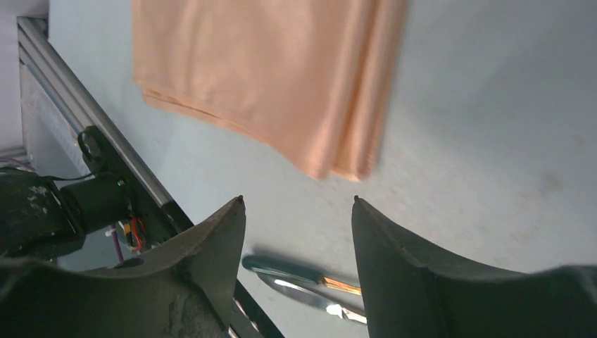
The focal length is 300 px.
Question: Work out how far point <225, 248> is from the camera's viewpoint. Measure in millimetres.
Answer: 108 mm

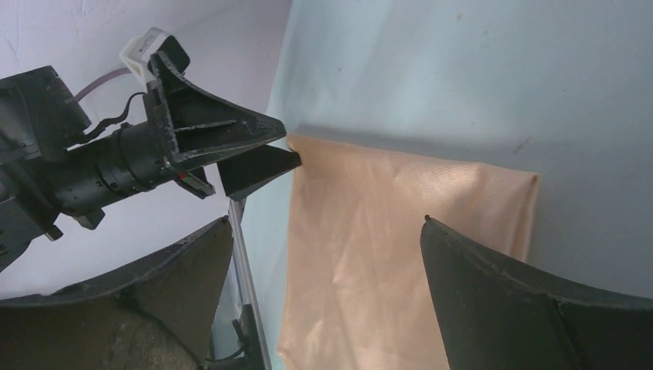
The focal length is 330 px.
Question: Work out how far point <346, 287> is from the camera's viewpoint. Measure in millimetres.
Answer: 248 mm

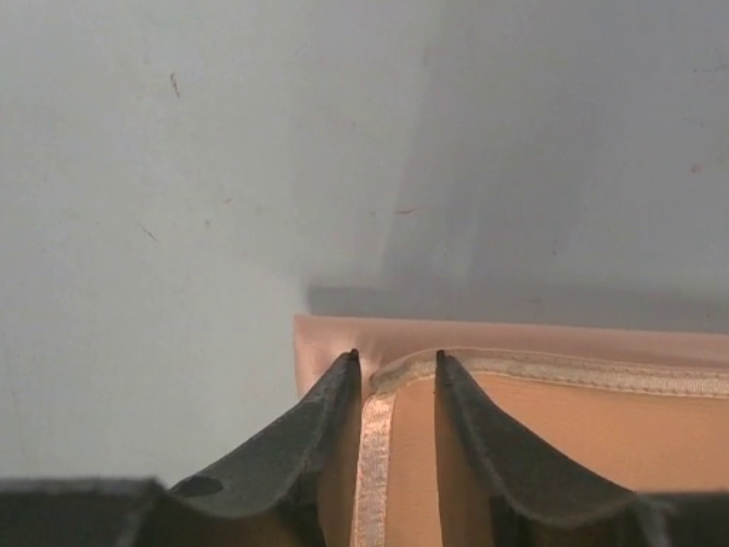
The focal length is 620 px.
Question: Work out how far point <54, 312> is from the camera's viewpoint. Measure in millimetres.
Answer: 192 mm

